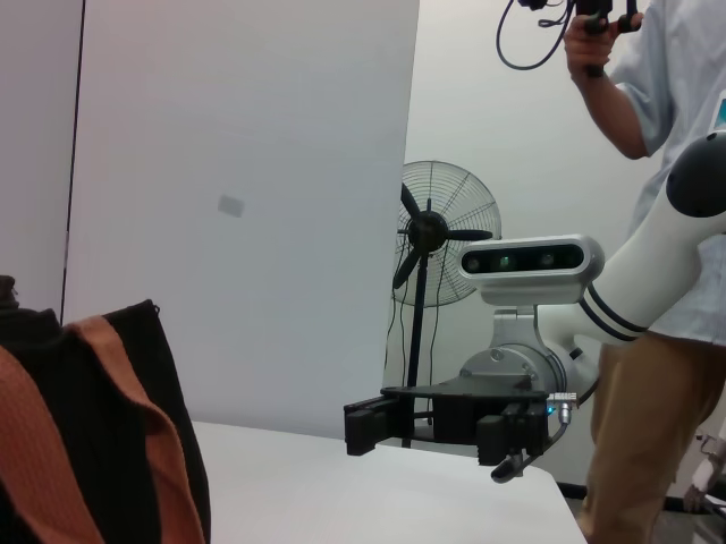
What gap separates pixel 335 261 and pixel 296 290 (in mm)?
58

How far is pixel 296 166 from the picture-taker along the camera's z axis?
79.8cm

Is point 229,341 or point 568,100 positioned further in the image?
point 568,100

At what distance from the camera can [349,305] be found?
81.2cm

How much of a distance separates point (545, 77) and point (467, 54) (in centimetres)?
23.1

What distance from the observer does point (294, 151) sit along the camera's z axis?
2.612 feet

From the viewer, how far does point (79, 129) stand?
0.816m

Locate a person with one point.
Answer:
(694, 74)

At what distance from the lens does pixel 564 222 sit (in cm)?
203.8

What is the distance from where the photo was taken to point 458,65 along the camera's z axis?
201.4 centimetres

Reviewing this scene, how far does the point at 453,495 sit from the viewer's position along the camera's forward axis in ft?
2.216

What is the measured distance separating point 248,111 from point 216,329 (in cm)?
25.8

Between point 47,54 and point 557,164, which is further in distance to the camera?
point 557,164

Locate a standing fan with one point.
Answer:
[437,232]

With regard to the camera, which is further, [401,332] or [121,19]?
[401,332]

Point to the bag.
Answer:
(160, 397)

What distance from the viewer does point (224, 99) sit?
79.6 centimetres

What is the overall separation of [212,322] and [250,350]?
5.6cm

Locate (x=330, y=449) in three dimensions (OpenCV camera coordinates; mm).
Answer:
(-28, 195, 771)

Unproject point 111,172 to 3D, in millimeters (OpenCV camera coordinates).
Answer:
(-287, -121, 819)
